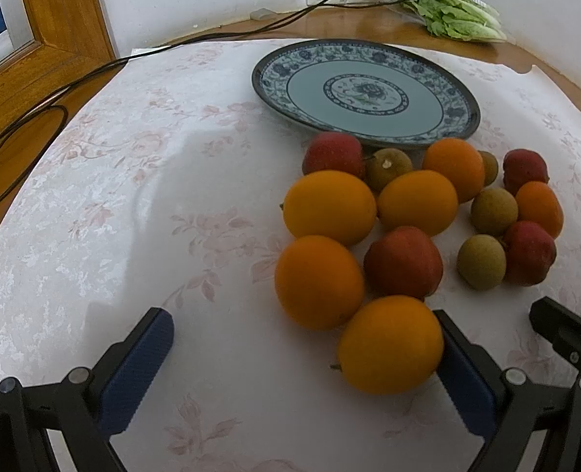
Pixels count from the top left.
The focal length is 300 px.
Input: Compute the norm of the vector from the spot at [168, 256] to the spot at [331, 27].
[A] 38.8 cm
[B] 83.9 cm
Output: A
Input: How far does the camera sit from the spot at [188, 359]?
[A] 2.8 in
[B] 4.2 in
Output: B
